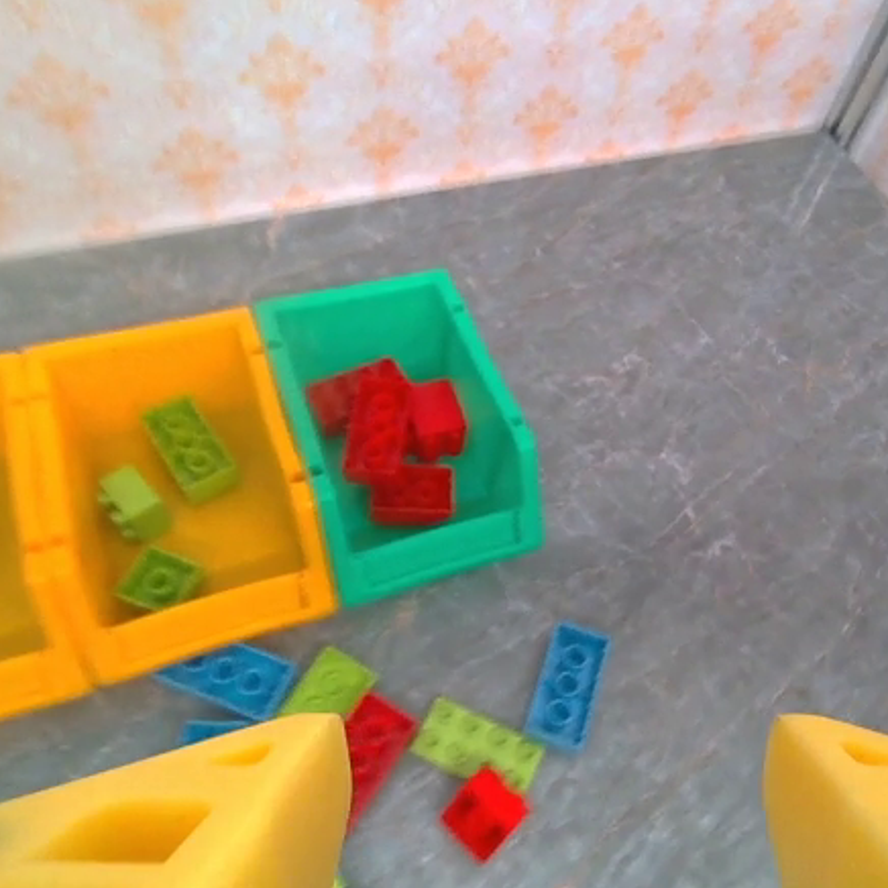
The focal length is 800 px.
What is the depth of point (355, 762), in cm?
40.0
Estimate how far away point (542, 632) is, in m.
0.47
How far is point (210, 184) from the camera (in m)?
0.60
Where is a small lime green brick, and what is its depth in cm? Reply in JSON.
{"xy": [161, 579], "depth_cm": 42.9}
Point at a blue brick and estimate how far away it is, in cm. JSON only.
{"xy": [565, 695], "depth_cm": 42.9}
